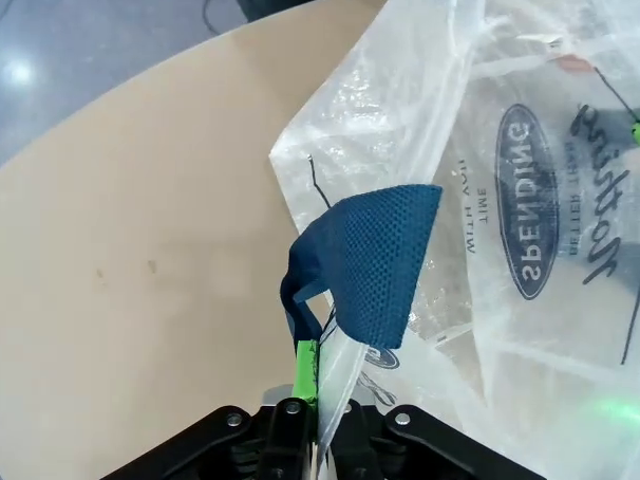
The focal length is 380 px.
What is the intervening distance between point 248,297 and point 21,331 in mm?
270

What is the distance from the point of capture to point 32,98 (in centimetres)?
112.3

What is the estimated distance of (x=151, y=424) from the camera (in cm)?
33.7

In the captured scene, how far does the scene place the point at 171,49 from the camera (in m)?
1.188

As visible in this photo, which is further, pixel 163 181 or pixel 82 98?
pixel 82 98

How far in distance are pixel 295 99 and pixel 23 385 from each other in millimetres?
437

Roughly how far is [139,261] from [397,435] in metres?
0.318

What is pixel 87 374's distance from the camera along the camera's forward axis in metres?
0.332

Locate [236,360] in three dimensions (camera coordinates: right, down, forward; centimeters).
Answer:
(-8.0, 11.4, 34.7)

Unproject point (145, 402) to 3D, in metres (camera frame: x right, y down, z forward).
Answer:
(-0.178, 0.163, 0.337)

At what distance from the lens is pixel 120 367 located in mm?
336

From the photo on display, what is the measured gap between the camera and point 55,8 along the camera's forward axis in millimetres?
1128

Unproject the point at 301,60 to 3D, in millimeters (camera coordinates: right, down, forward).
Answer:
(-19, -178, 354)

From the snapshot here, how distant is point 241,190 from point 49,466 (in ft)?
1.347

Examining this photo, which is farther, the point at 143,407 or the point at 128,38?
the point at 128,38

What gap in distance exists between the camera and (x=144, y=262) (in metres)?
0.341

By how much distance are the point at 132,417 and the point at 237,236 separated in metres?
0.221

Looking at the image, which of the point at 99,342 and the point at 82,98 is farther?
the point at 82,98

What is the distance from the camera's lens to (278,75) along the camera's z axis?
0.353 meters

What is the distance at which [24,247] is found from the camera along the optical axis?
1.074ft

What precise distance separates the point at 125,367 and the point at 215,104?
0.904 ft
